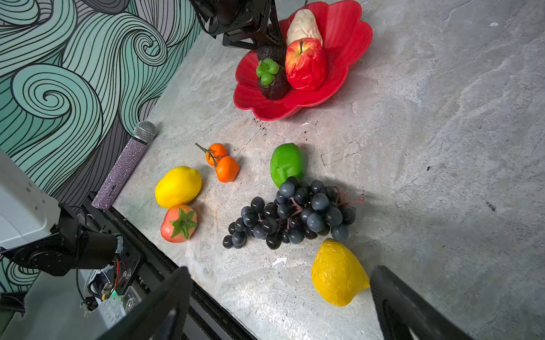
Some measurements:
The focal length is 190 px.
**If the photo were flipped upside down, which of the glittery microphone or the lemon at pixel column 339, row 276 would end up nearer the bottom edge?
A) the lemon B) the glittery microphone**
B) the glittery microphone

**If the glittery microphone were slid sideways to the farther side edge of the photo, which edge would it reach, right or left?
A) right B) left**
A) right

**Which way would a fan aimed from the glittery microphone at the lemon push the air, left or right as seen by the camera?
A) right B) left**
A) right

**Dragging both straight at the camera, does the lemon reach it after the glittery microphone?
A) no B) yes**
A) no

